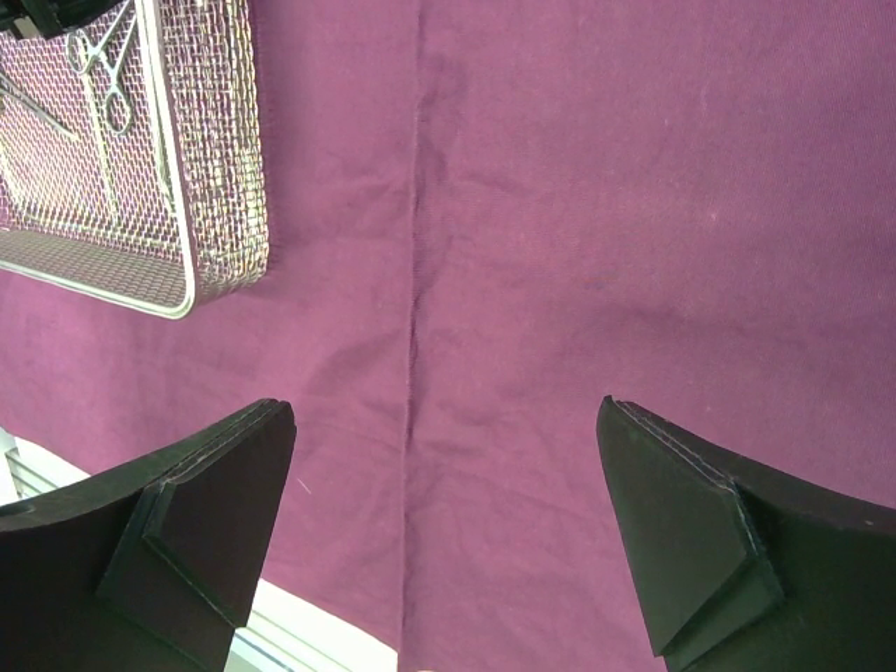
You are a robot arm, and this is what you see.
**State the lateral offset of the cloth near (546, 209) with respect to the gripper tips. [cm] Count right as positive.**
+4.9

**how far ahead of the gripper tips is the instrument near (81, 55) along its axis
[cm]**
31.0

**For the instrument near (81, 55), what's the left/right correction for the gripper? [cm] Positive means right.**
-24.9

